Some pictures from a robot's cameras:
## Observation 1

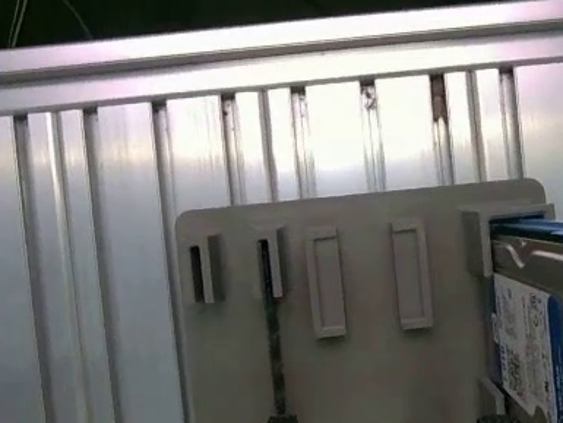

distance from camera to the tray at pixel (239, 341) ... 329 millimetres
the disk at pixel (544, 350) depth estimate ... 216 millimetres
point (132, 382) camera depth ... 344 millimetres
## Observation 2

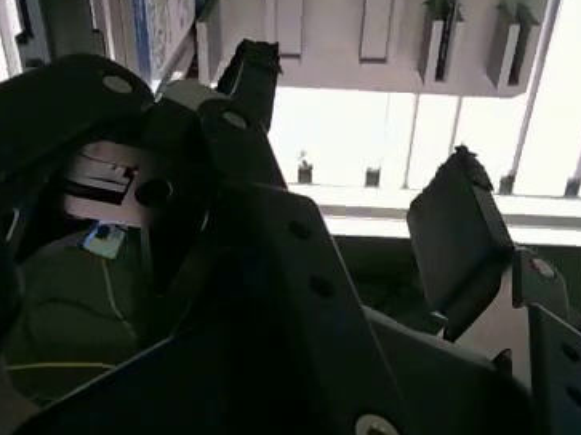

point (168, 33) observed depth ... 238 millimetres
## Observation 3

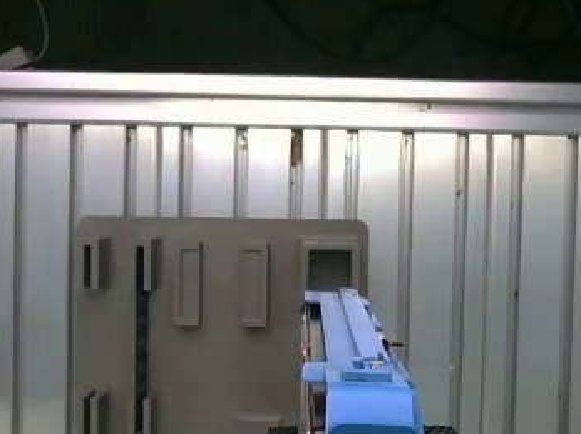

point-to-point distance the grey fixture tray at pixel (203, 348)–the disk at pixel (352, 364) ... 326 millimetres
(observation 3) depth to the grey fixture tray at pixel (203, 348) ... 475 millimetres
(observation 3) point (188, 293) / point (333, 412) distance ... 343 millimetres
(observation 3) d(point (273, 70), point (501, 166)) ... 899 millimetres
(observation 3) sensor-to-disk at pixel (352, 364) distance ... 164 millimetres
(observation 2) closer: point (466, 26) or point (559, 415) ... point (559, 415)
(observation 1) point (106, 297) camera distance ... 346 millimetres
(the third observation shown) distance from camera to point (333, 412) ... 134 millimetres
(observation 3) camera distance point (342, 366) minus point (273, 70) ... -1153 millimetres
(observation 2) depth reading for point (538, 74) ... 328 millimetres
